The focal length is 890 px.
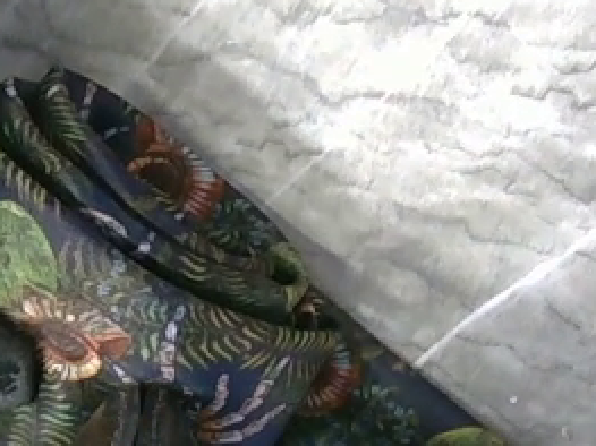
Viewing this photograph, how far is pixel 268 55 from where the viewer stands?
160 millimetres

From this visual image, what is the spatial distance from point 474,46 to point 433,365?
0.056 m

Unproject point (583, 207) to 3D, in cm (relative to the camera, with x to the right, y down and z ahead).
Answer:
(4.5, -0.2, 15.1)

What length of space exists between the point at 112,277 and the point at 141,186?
0.017 m

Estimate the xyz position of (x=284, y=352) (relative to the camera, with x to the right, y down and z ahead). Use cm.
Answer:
(-0.2, 2.0, 14.0)

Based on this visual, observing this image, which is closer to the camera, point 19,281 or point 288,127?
point 19,281

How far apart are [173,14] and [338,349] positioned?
6.7 cm

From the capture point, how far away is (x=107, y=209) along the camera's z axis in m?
0.136

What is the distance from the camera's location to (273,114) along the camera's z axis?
0.533 ft

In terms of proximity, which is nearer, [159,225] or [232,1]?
[159,225]

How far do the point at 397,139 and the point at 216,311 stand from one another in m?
0.046

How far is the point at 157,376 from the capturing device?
13.6 cm

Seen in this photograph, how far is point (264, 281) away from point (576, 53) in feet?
0.196

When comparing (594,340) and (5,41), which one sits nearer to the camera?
(594,340)

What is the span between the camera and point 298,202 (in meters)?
0.165

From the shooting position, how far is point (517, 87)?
5.90 inches

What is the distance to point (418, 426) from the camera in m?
0.159

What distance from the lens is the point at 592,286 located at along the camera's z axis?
0.502 ft

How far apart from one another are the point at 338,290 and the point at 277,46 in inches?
1.78

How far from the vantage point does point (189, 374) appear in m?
0.135

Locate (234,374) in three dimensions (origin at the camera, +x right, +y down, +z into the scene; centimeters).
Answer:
(-1.0, 2.4, 13.7)
